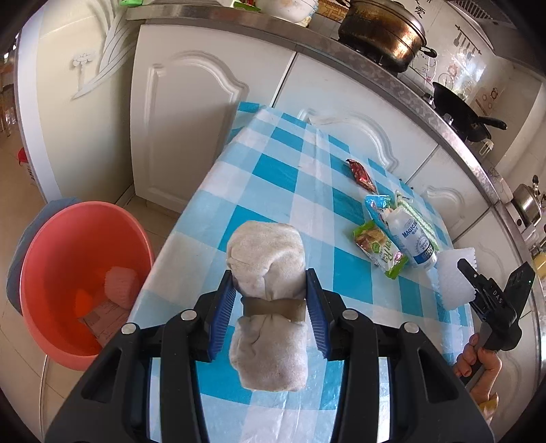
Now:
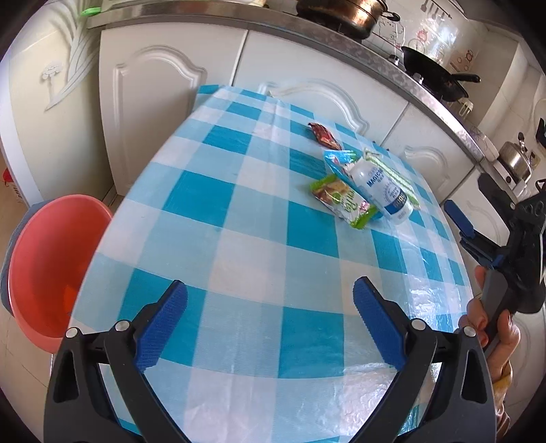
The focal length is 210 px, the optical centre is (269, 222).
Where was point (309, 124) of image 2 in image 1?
[347, 161]
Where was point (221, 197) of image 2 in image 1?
hidden
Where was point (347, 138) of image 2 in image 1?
[379, 177]
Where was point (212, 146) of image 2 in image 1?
[262, 179]
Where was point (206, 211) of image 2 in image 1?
hidden
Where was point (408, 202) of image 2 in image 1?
[433, 252]
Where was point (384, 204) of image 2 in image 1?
[413, 254]
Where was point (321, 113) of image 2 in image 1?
[356, 146]
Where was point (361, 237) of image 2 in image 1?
[391, 283]
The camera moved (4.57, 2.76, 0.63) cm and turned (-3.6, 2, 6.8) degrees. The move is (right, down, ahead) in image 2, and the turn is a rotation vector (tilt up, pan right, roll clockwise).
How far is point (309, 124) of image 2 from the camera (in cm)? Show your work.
Same point in image 1: (347, 161)
Lens distortion: too large to triangulate
Depth ≈ 36.0 cm
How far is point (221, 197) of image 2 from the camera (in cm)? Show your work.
Same point in image 1: hidden, so can't triangulate
Depth ≈ 19.3 cm
